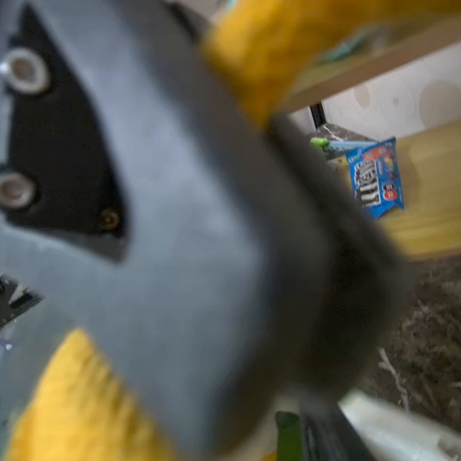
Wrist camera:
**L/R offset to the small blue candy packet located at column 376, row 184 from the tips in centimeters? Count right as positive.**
15.7

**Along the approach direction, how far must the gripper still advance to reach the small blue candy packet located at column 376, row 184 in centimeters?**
23.8

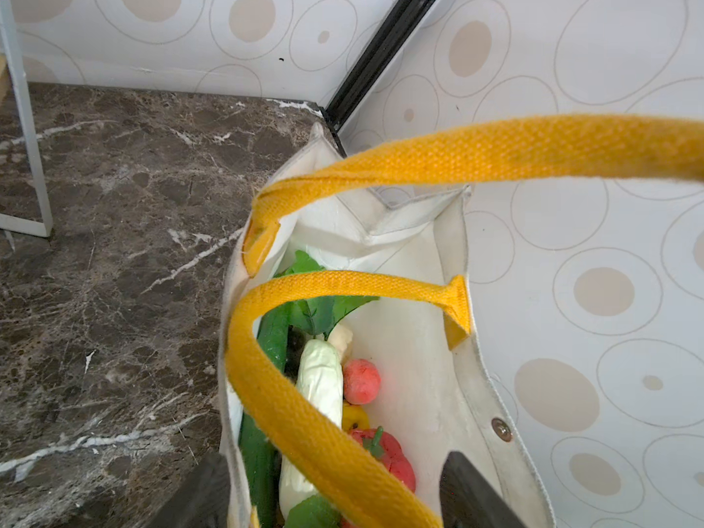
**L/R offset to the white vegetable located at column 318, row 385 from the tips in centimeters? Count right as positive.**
-0.8

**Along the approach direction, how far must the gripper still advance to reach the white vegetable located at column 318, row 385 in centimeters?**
13.8

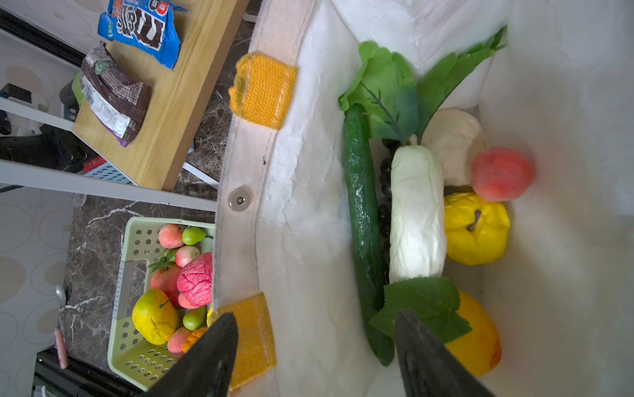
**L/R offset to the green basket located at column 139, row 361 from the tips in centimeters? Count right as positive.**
-26.3

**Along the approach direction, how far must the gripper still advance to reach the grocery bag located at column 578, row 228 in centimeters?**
4.8

